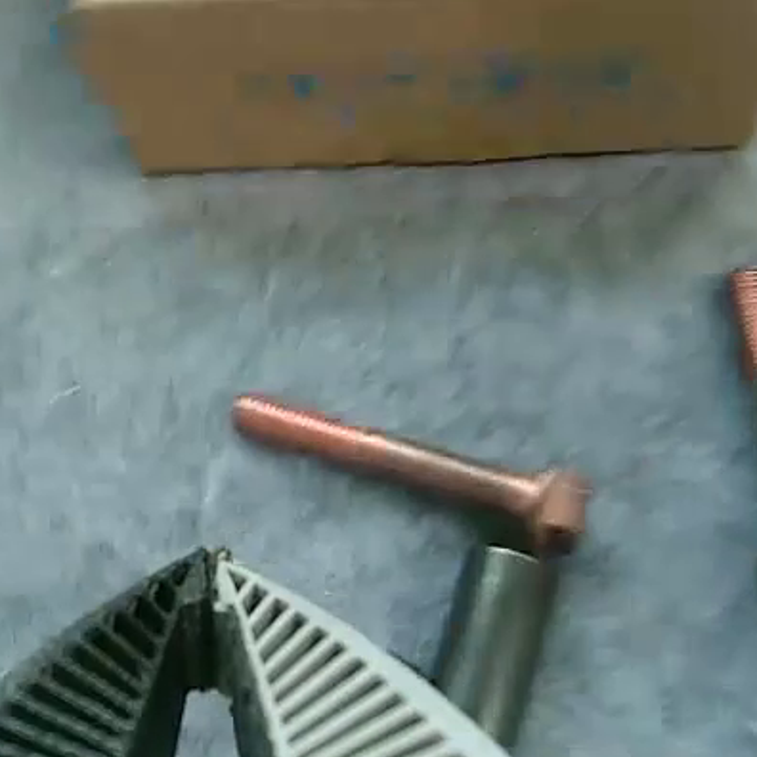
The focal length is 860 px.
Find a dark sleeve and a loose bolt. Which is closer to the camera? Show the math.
Dark sleeve: pixel (492, 633), depth ~ 15.0 cm
Loose bolt: pixel (400, 461), depth ~ 17.2 cm
Compare the depths: 15.0 < 17.2
Answer: dark sleeve
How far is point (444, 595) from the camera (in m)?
0.168
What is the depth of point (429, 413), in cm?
18.5
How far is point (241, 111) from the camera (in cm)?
20.3
